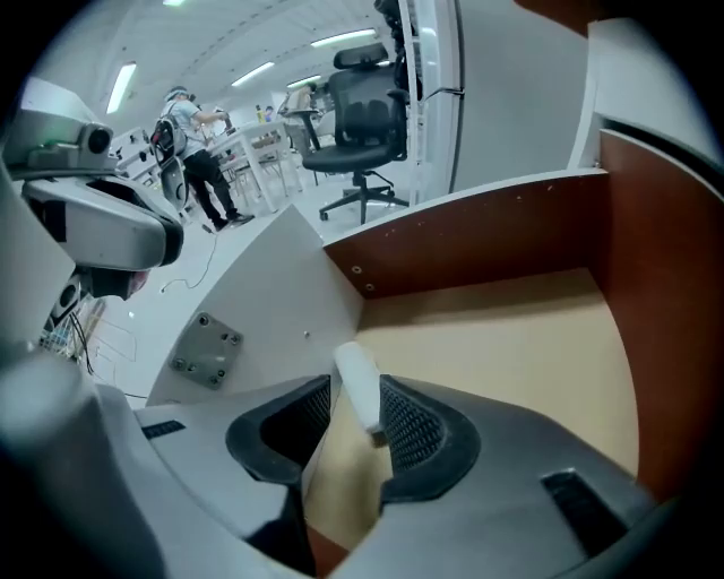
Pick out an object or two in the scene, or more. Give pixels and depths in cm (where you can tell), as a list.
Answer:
- cylinder [360,390]: 12.7 cm
- office chair [362,114]

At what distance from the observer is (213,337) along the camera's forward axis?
0.269 ft

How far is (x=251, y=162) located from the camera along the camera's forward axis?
106.0 cm

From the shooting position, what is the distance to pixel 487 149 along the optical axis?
1.009ft

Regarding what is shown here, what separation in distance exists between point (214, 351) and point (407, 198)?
1455 mm

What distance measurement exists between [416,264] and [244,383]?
176mm

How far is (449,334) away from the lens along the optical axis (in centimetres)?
14.6

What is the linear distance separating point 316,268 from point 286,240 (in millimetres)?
41

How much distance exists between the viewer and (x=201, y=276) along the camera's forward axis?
1.008 metres

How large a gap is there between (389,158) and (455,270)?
827 millimetres

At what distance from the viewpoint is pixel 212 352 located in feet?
0.262

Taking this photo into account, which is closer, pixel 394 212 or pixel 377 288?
pixel 377 288

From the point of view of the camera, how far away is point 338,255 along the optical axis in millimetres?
184

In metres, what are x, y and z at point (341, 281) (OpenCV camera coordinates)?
(-0.022, -0.011, 0.204)

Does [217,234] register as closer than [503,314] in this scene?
No

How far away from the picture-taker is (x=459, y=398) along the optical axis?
0.215 feet

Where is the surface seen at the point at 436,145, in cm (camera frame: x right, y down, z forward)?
(20.8, -39.5, 36.1)

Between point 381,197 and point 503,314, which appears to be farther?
point 381,197
